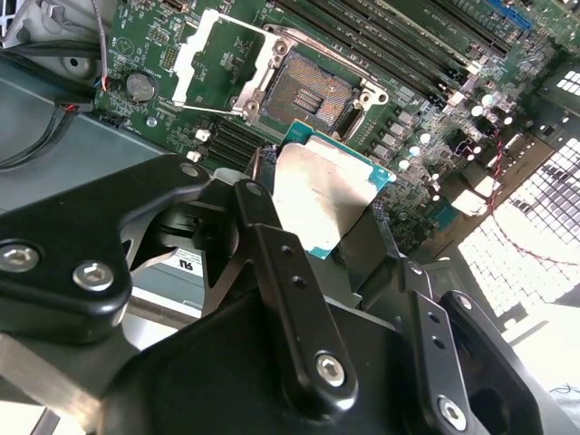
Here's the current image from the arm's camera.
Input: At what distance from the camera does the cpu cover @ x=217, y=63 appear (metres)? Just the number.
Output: 0.255
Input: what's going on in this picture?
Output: a black robot gripper is holding a processor with a silvery top near an open socket on a green motherboard inside a computer case.
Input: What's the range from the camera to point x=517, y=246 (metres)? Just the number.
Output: 0.249
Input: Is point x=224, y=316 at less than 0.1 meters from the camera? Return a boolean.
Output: True
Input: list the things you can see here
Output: black gripper, processor, green motherboard, cpu socket, memory slots, coin battery, wires, metal case
